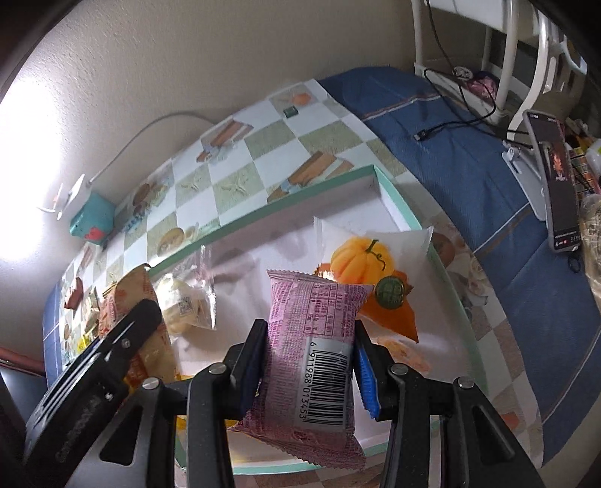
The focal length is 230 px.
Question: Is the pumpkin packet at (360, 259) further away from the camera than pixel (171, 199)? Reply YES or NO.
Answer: NO

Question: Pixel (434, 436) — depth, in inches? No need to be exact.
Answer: About 5 inches

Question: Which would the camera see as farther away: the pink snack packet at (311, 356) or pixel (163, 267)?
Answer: Pixel (163, 267)

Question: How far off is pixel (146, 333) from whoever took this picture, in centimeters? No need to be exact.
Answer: About 10 centimeters

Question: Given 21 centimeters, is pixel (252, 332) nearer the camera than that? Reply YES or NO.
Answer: YES

